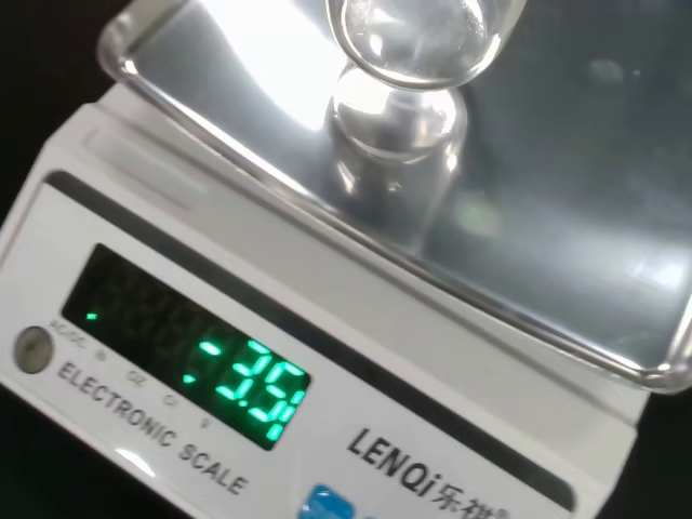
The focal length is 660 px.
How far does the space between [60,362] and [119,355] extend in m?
0.019

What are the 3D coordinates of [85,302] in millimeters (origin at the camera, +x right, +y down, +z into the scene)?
(-79, 12, 199)

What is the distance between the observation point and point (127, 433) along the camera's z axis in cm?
19.6

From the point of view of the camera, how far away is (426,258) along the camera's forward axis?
17.9 centimetres

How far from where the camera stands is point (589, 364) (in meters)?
0.167

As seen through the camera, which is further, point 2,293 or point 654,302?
point 2,293

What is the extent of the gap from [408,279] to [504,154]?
46 millimetres

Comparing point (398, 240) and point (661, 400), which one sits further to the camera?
point (661, 400)

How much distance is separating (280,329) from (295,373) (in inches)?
0.52

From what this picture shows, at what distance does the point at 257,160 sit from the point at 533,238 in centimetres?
7.9

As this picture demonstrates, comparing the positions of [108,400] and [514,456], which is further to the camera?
[108,400]

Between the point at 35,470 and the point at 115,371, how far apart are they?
5.2 cm

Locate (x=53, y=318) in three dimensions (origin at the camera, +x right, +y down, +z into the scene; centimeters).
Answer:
(-8.9, 1.7, 20.1)

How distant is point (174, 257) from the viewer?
19.5cm

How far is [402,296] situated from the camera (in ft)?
0.620

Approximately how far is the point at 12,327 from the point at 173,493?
7.0cm

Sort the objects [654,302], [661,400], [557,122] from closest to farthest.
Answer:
1. [654,302]
2. [557,122]
3. [661,400]

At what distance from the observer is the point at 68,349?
20.0cm

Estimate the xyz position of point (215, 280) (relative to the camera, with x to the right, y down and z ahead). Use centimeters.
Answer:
(-3.9, 0.6, 19.3)

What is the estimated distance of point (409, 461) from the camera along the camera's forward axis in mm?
181

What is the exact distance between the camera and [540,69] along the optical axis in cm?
20.1

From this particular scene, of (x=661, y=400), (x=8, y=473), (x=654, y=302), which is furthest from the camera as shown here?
(x=661, y=400)

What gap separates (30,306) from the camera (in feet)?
0.661
